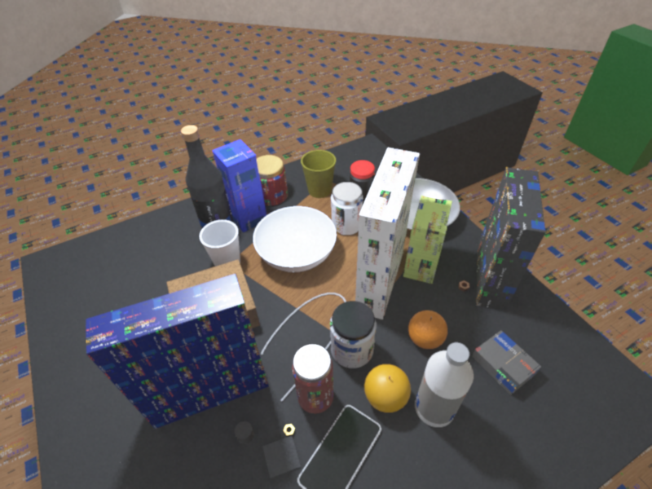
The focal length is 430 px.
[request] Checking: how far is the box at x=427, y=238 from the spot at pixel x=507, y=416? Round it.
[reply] 0.34 m.
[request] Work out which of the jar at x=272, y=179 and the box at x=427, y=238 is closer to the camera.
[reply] The box.
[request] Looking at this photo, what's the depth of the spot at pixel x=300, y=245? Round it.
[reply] 1.01 m.
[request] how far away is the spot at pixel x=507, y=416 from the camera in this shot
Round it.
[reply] 0.74 m.
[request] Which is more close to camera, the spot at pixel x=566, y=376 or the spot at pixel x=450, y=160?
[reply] The spot at pixel x=566, y=376.
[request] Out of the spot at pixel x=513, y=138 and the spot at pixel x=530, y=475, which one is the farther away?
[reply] The spot at pixel x=513, y=138.
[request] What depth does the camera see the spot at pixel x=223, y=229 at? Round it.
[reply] 0.95 m.
